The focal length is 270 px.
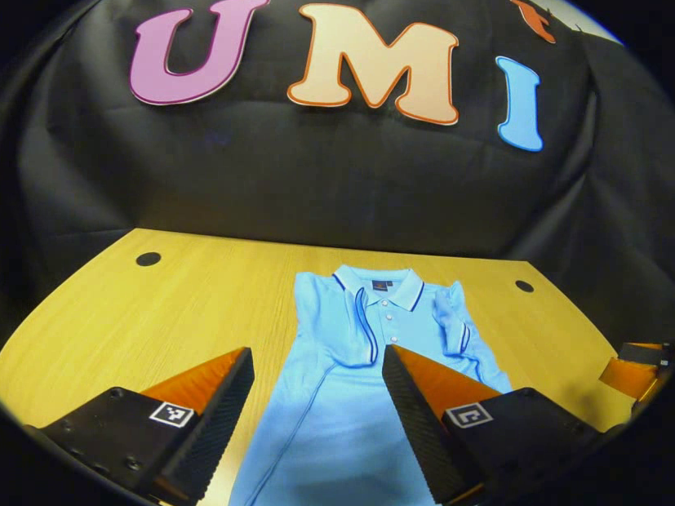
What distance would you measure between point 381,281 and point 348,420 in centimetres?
27.1

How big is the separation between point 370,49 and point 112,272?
65.4 cm

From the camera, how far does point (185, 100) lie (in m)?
0.338

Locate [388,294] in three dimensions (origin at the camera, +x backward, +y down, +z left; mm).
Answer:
(-403, 74, -82)

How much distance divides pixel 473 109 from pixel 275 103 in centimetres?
39.2

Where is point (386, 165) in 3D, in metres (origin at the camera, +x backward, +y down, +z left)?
(-0.461, -0.187, -0.094)

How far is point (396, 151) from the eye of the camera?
17.57 inches

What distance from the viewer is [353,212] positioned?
513 millimetres

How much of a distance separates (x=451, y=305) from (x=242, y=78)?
57.3 centimetres

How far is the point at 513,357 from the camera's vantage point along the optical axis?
29.4 cm

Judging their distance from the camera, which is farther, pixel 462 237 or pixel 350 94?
pixel 462 237

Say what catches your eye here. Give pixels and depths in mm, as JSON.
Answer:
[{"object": "wooden table", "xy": [126, 329], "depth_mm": 248}, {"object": "light blue polo shirt", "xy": [339, 402], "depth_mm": 226}]

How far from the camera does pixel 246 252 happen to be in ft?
1.561

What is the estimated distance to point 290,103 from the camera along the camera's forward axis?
0.377 meters

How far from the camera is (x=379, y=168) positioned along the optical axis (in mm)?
464

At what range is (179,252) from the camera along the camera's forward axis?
43.6cm

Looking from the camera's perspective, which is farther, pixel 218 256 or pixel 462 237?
pixel 462 237

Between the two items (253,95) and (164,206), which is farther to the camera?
(164,206)
